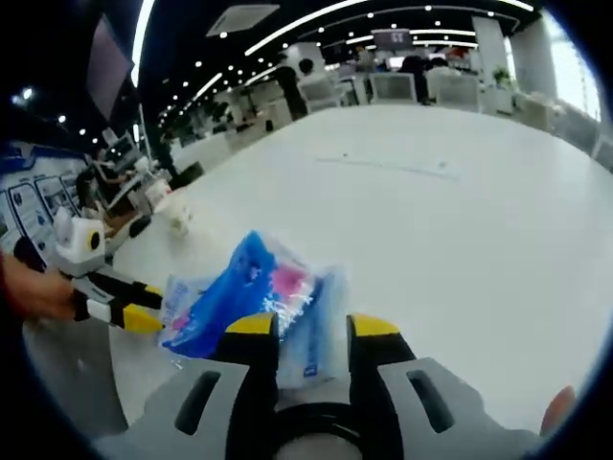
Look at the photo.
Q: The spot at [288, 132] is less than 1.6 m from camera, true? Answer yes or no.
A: Yes
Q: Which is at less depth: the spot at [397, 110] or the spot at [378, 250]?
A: The spot at [378, 250]
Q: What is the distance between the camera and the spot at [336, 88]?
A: About 2.448 m
